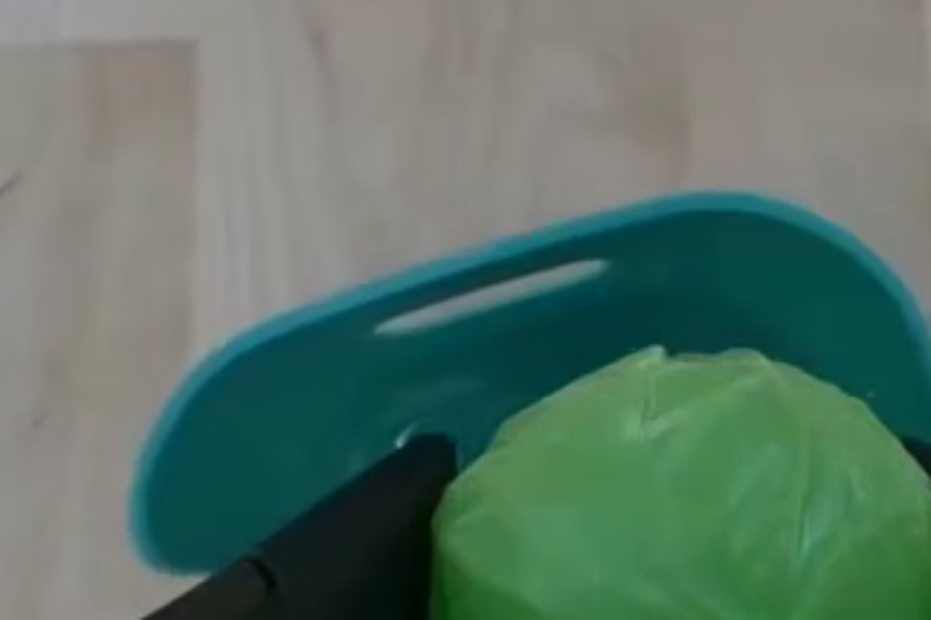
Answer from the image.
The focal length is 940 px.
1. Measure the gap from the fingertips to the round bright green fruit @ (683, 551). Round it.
The distance separating the round bright green fruit @ (683, 551) from the fingertips is 4 cm.
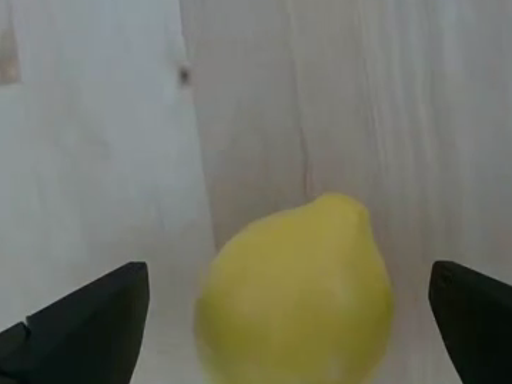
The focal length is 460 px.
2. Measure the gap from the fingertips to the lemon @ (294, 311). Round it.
The distance separating the lemon @ (294, 311) from the fingertips is 2 cm.
